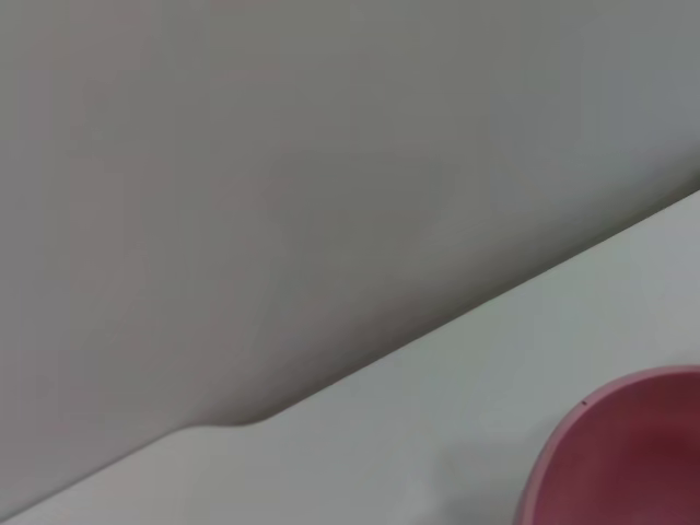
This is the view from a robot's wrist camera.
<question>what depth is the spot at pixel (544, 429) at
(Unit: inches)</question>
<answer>13.3 in</answer>
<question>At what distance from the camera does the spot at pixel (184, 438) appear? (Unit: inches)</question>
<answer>15.6 in</answer>
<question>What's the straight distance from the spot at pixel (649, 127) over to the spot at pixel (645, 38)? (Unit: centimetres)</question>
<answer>6.4 cm</answer>
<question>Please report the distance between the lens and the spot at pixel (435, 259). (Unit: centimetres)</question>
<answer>39.8 cm</answer>
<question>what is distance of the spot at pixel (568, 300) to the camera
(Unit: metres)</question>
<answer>0.384 m</answer>
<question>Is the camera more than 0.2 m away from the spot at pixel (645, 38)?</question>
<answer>yes</answer>
